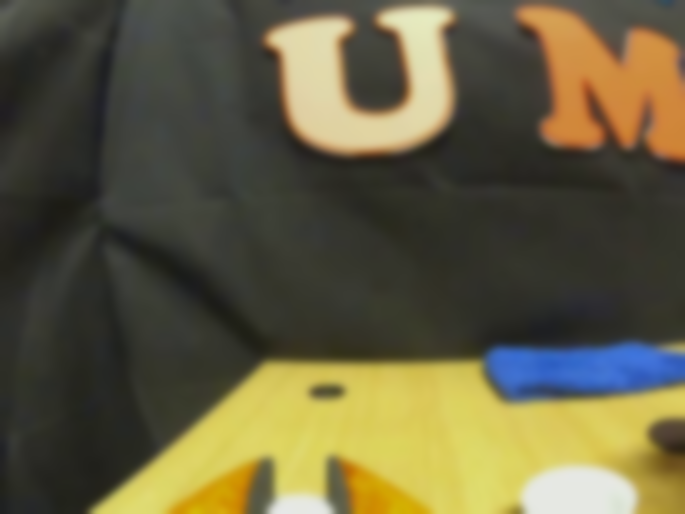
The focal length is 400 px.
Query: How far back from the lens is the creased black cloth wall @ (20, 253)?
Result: 15.7 inches
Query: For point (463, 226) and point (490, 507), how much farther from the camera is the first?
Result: 13.9 inches
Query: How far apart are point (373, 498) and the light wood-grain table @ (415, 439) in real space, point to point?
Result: 13.3 inches
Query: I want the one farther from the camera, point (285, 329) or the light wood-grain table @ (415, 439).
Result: Point (285, 329)
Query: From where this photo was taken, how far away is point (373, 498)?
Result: 3.9 inches
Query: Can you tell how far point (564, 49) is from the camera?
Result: 20.1 inches
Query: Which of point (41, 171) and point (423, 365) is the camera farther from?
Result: Point (423, 365)
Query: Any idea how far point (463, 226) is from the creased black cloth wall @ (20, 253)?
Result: 25.7 inches
